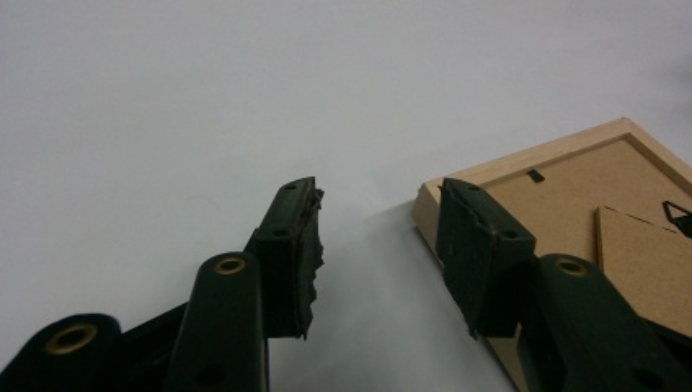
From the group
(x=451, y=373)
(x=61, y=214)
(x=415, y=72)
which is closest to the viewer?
(x=451, y=373)

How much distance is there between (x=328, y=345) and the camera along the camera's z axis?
0.431ft

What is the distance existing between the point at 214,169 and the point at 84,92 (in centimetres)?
9.9

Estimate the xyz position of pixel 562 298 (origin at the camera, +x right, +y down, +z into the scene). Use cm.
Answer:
(3.8, 1.8, 6.1)

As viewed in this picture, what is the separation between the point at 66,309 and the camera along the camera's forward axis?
0.435ft

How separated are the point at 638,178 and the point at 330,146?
0.143 m

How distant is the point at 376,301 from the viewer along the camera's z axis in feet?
0.467

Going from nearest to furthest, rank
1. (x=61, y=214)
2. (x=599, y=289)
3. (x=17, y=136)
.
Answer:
(x=599, y=289) → (x=61, y=214) → (x=17, y=136)

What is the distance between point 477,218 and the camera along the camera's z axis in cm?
8.2

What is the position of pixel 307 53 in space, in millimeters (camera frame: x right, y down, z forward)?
(-26, -96, 237)

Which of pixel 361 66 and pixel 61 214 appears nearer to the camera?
pixel 61 214

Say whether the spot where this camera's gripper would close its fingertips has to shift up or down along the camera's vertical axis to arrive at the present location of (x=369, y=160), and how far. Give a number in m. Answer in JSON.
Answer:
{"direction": "up", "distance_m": 0.026}

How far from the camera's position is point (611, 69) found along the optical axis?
25.1 cm

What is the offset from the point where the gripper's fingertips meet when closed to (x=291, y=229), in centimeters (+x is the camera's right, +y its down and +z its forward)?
(-2.2, 0.0, -3.5)

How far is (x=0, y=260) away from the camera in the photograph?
14.1cm

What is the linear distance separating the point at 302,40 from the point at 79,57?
0.140 meters

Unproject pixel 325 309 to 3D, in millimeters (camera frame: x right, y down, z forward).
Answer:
(-8, 44, 139)

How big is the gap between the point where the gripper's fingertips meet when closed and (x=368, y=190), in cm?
6.2

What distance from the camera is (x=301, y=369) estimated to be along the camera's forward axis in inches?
4.96

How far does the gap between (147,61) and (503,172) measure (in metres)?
0.217

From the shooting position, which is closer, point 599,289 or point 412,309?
point 599,289

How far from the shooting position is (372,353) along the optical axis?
13.1 centimetres

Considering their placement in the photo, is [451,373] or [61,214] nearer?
[451,373]

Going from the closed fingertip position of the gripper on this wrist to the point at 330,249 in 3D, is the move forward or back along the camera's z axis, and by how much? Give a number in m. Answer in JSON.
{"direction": "forward", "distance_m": 0.041}

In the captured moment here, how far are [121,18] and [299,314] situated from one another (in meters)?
0.267

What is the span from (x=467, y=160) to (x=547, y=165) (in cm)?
4.2

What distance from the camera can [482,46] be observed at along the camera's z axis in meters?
0.257
